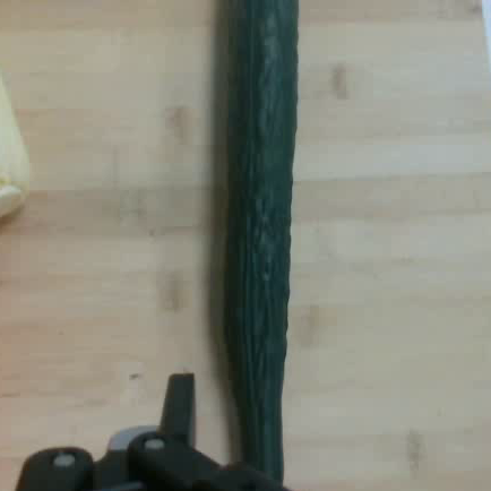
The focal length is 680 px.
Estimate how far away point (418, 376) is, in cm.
38.5
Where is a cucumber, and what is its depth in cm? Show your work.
Location: (263, 108)
Endpoints: (226, 238), (289, 240)
Apparent size = √((289 - 226)² + (240 - 238)²) = 63 px
Real size ≈ 3.4 cm
Depth = focal length · real size / apparent size = 680 · 3.4 / 63 = 36.7 cm
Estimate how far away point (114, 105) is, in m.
0.395
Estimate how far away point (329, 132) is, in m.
0.401
